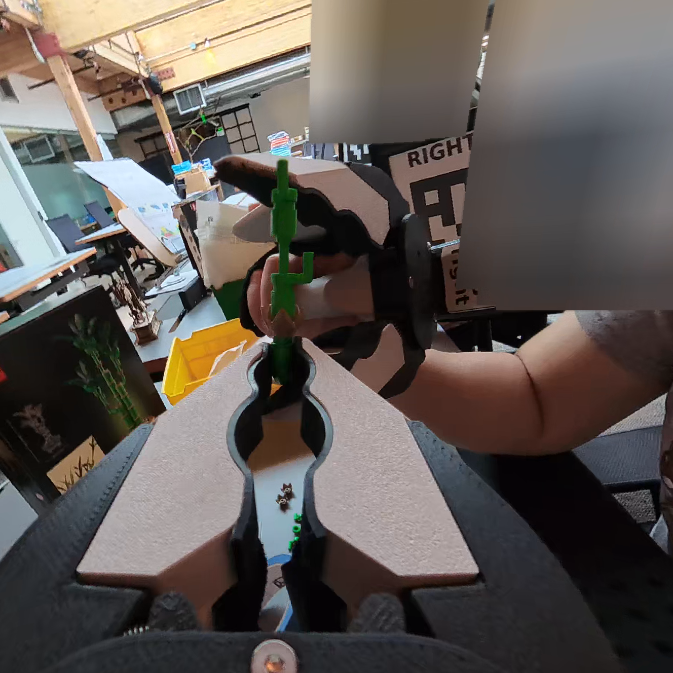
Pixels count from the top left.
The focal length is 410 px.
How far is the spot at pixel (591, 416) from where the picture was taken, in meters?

0.374 meters.

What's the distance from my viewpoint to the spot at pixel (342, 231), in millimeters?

181 millimeters.

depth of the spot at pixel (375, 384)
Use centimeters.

18.2 centimeters.

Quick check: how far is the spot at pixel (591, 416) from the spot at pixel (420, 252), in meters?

0.246 meters.

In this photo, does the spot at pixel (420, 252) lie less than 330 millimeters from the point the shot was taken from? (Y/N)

Y.

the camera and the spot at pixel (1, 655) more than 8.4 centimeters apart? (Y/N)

N.

